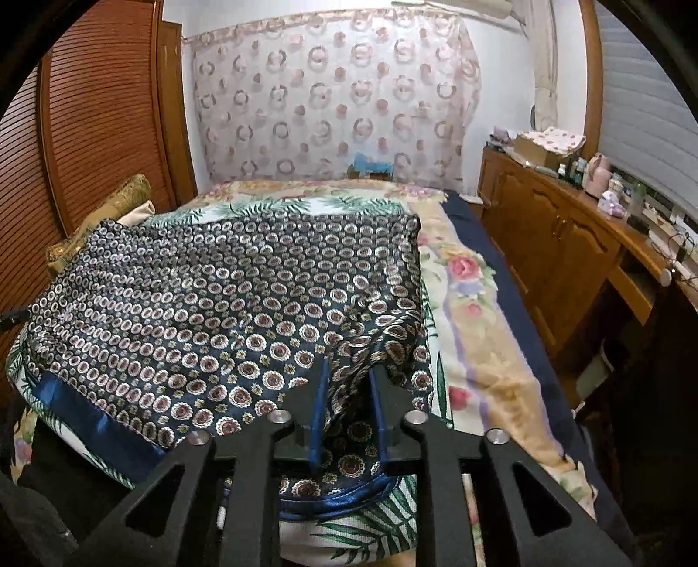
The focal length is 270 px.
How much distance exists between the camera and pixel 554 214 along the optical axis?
962 mm

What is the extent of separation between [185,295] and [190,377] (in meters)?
0.118

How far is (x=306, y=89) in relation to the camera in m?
1.582

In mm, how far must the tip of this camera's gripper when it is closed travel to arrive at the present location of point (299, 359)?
86

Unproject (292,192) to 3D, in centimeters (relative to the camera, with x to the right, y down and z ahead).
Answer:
(-28.9, -53.4, 130.7)

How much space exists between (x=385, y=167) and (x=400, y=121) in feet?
1.271

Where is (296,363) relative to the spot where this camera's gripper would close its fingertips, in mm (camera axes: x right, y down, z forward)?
(-41, 15, 73)

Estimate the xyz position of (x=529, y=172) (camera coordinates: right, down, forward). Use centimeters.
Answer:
(100.4, -68.6, 114.0)

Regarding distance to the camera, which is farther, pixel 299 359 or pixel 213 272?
pixel 213 272

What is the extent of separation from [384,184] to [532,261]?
3.010 ft

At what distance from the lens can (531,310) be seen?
1216 millimetres

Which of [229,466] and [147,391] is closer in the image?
[229,466]

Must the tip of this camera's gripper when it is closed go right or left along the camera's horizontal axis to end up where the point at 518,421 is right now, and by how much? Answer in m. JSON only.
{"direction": "right", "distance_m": 0.312}

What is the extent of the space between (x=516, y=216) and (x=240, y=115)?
2157mm

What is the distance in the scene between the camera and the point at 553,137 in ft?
3.594

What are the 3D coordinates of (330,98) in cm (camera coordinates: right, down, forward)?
(-13.3, -148.0, 162.7)

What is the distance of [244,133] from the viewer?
1818 millimetres

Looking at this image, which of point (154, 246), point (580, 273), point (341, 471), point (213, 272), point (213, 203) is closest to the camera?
point (341, 471)

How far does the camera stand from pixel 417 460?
0.062 m

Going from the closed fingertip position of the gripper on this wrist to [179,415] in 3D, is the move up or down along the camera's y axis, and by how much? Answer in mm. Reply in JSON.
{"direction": "down", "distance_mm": 54}

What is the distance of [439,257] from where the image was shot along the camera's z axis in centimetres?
81.2

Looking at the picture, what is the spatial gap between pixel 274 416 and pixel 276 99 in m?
2.266

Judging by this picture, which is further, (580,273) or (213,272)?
(580,273)

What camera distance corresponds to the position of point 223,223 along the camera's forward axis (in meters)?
0.401

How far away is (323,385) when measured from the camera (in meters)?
0.099

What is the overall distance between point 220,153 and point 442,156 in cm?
184.4

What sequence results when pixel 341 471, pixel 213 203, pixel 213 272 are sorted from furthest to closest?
1. pixel 213 203
2. pixel 213 272
3. pixel 341 471
